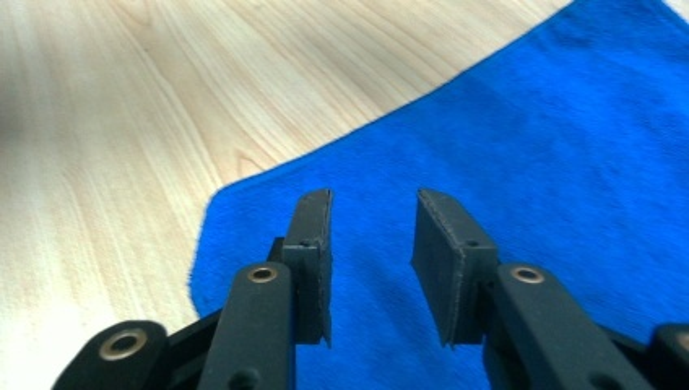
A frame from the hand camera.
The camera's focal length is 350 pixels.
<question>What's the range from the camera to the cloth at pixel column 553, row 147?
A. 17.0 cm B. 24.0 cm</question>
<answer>A. 17.0 cm</answer>
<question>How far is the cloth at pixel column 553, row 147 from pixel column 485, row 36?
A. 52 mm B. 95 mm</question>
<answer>B. 95 mm</answer>
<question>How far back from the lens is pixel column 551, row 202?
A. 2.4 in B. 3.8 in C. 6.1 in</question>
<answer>C. 6.1 in</answer>
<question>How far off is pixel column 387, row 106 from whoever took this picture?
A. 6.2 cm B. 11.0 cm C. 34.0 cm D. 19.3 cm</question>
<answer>D. 19.3 cm</answer>
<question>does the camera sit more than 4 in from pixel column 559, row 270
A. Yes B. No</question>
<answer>A. Yes</answer>
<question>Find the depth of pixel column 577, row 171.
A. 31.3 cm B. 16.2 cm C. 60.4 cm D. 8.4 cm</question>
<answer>B. 16.2 cm</answer>
